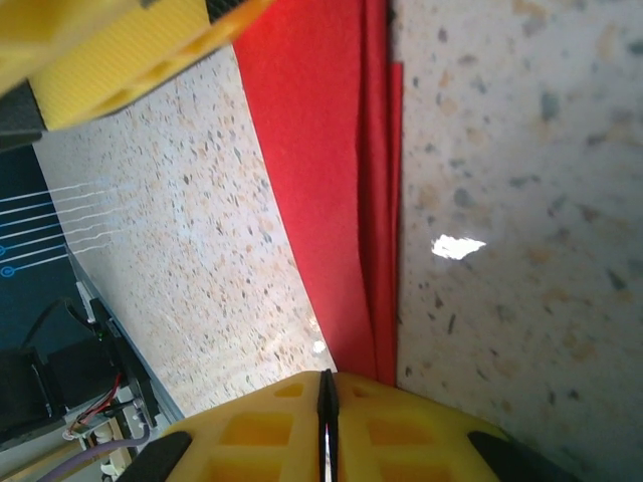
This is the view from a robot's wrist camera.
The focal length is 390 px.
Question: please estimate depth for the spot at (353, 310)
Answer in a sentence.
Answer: The camera is 7.8 centimetres from the spot at (353, 310).

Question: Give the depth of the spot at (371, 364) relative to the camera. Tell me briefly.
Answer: Estimated at 8.0 centimetres.

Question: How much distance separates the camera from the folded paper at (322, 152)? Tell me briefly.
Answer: 7.1 centimetres or so.

